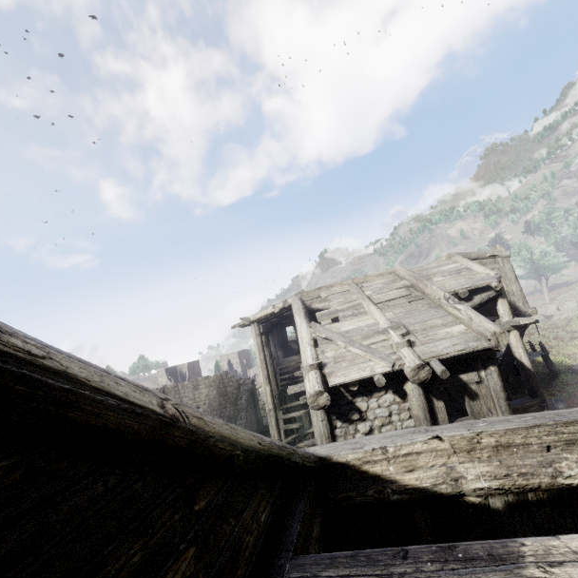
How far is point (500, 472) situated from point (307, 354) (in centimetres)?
565

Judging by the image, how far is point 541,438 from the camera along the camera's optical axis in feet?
12.1

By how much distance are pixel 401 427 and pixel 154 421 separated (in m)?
7.82

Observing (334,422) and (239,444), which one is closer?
(239,444)

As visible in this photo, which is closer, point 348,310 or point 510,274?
point 348,310

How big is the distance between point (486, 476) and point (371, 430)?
4369 mm

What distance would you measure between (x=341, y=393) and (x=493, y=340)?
404 cm

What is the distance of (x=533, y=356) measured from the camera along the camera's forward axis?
20.5 m

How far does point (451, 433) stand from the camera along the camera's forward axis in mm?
3892

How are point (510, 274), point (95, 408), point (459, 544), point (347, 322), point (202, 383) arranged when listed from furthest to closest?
point (202, 383), point (510, 274), point (347, 322), point (459, 544), point (95, 408)

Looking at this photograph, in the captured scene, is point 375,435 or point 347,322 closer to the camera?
point 375,435

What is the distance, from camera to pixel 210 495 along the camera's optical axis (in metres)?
2.02

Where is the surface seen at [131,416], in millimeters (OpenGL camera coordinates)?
(-744, -610, -1443)

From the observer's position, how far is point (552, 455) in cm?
364

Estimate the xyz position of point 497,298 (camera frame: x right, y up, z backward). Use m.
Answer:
(7.46, -0.35, -10.74)

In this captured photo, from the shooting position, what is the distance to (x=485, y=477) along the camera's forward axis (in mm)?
3730

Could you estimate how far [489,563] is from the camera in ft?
6.42

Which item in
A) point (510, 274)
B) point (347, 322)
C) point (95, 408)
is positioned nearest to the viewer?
point (95, 408)

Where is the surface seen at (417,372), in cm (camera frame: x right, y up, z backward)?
(313, -203, -728)

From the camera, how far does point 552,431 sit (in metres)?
3.67

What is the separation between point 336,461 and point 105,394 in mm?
3765

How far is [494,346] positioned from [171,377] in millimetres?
66822

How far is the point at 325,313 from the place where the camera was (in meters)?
11.4
